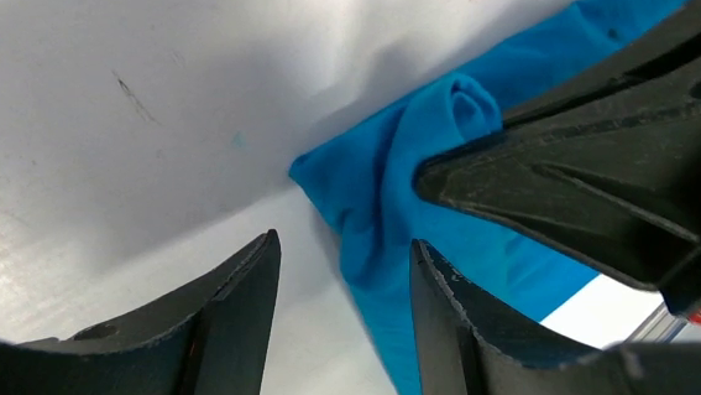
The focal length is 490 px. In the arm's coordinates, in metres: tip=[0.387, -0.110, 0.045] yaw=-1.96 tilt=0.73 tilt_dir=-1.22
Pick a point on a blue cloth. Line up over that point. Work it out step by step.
Blue cloth: pixel (355, 177)
Spot straight below the gripper: (294, 206)
Offset right in the image ≈ 0.018 m
Offset up in the image ≈ 0.012 m
Image right, in the arm's axes = (cos(yaw), sin(yaw)) = (cos(-1.96), sin(-1.96)) = (-0.379, -0.925)
Image up, in the arm's axes = (-sin(yaw), cos(yaw)) = (0.925, -0.379)
Move = offset right * image right + offset up * image up = 0.018 * (-0.379, -0.925) + 0.012 * (0.925, -0.379) = (0.004, -0.021) m
Goal = tip + move = (0.387, -0.110) + (0.004, -0.021) = (0.391, -0.131) m
Length of the move = sqrt(0.004^2 + (-0.021)^2) = 0.021 m
Already lined up (within 0.02 m)? 0.021 >= 0.02, so no
